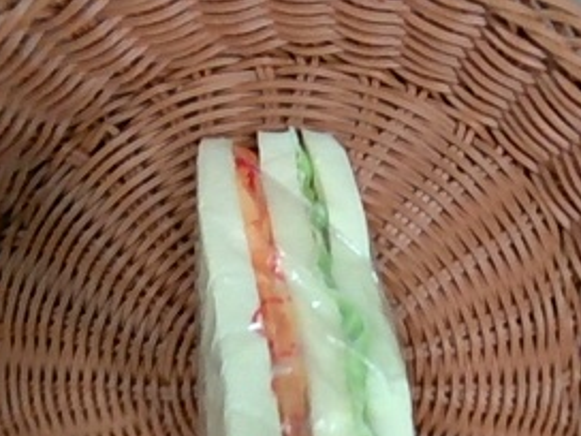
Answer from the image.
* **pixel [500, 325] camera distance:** 28.6 cm
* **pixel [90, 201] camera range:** 29.1 cm
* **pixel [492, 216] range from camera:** 28.6 cm
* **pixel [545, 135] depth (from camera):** 26.5 cm
